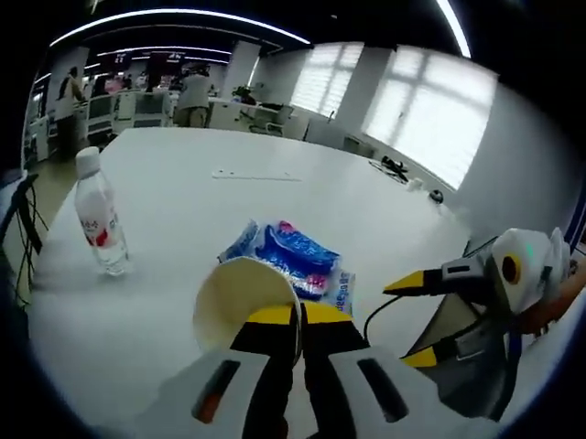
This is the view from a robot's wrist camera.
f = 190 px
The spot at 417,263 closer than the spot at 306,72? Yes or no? yes
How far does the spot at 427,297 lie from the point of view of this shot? That's 35.4cm.
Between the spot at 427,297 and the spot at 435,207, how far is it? Approximately 110.2cm.
